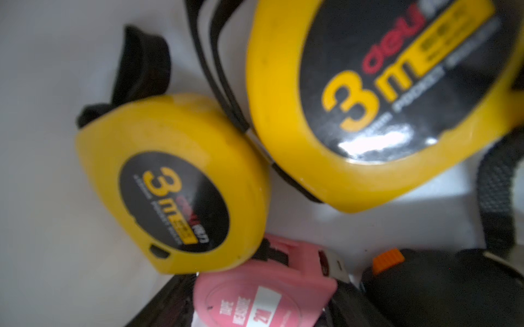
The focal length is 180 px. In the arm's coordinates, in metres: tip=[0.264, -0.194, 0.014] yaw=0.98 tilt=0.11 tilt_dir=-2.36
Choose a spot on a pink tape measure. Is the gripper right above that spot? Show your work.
Pink tape measure: pixel (255, 297)
Spot straight below the gripper: (259, 274)
Error right in the picture ≈ 0.001 m
Error up in the picture ≈ 0.015 m (as if seen from straight overhead; perspective puts the point's pixel below the landing spot)
Picture right, in the arm's axes = (cos(yaw), sin(yaw)) = (cos(0.98), sin(0.98)) = (0.557, 0.830)
Picture up, in the arm's axes = (-sin(yaw), cos(yaw)) = (-0.830, 0.557)
Move = error right * picture right + error up * picture up = 0.001 * (0.557, 0.830) + 0.015 * (-0.830, 0.557) = (-0.012, 0.009) m
New position = tip + move = (0.264, -0.194) + (-0.012, 0.009) = (0.252, -0.185) m
Distance to move = sqrt((-0.012)^2 + 0.009^2) = 0.015 m
Lined up (within 0.02 m)? 0.015 < 0.02, so yes
